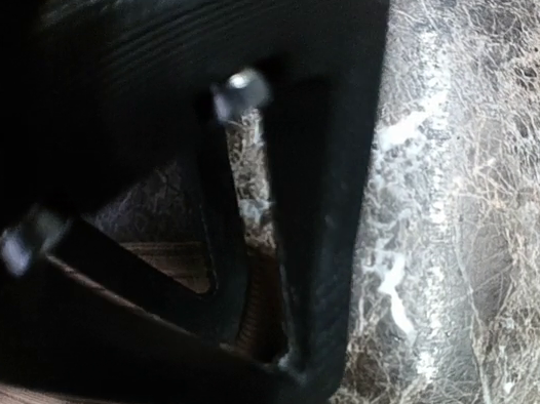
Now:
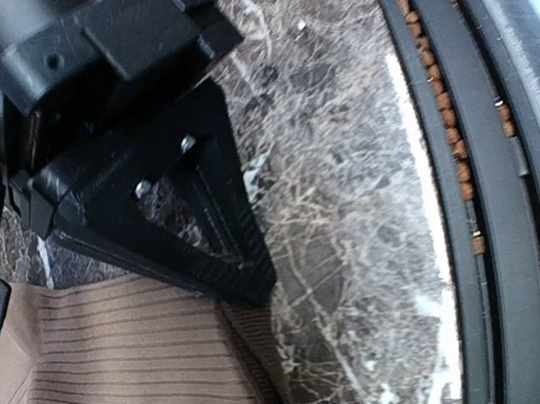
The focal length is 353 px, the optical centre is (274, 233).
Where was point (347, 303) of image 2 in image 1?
[506, 312]
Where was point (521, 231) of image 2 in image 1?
out of view
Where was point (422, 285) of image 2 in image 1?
out of view
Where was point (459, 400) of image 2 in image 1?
out of view
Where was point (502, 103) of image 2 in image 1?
out of view
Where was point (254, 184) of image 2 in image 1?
[421, 131]
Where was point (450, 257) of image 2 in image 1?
out of view
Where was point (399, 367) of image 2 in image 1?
[533, 391]
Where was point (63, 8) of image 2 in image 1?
out of view
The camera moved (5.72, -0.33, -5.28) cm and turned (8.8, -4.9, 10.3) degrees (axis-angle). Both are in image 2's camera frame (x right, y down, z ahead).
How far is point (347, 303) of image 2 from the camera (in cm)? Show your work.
Match in image 1: (506, 312)
Lens distortion: too large to triangulate
Depth ≈ 13.6 cm
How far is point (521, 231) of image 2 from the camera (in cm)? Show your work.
Match in image 1: out of view, so can't triangulate
Depth ≈ 12.3 cm
